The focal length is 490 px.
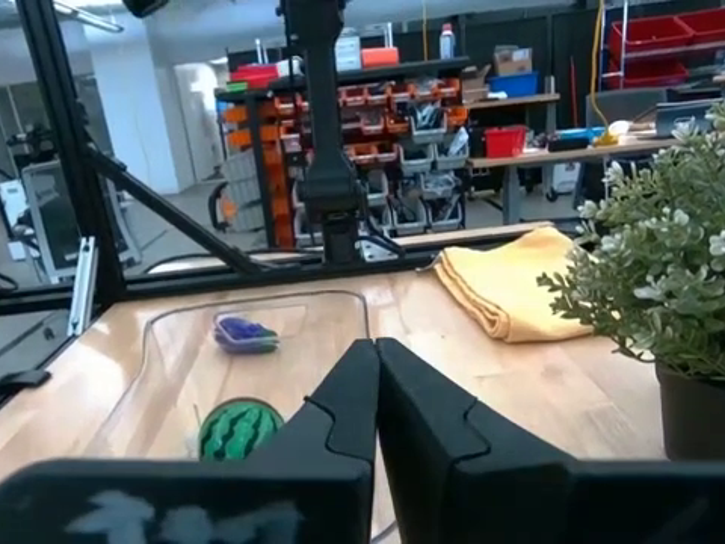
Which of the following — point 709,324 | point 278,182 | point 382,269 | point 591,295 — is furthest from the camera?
point 278,182

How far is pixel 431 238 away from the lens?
80.6cm

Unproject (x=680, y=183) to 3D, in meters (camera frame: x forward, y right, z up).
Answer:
(0.267, 0.165, 0.046)

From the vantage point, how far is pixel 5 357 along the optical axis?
2408 millimetres

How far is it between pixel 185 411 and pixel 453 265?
14.65 inches

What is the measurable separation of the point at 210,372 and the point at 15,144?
374.9 centimetres

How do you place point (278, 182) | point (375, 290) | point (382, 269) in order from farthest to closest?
point (278, 182)
point (382, 269)
point (375, 290)

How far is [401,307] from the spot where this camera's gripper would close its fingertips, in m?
0.489

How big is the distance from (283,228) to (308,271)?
1.716 m

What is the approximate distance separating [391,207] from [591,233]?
6.067 feet

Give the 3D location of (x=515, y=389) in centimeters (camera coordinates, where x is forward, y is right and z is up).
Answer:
(41.6, 12.6, -9.7)

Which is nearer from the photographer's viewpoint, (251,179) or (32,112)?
(251,179)

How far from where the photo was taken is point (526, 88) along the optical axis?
3564mm

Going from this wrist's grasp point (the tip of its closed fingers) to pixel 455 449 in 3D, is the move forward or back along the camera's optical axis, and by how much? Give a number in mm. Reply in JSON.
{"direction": "back", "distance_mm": 49}

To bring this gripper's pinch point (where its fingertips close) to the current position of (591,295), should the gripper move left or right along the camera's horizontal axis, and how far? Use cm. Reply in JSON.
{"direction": "right", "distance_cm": 13.2}

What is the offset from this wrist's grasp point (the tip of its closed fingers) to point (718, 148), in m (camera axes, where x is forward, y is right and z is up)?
(0.148, 0.175, 0.080)

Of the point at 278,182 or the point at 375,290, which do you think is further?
the point at 278,182

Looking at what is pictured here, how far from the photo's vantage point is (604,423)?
1.196 ft

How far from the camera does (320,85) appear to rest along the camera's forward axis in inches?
26.25

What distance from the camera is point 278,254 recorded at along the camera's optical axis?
2.690 feet

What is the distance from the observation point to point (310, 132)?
27.19 inches

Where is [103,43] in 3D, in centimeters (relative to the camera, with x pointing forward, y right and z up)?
(404.2, -224.2, 197.9)

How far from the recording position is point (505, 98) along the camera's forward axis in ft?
11.195

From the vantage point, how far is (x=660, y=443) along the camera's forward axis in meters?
0.342

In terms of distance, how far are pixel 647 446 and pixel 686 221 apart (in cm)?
17.3

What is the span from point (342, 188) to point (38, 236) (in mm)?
2414

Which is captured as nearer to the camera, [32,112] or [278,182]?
[278,182]
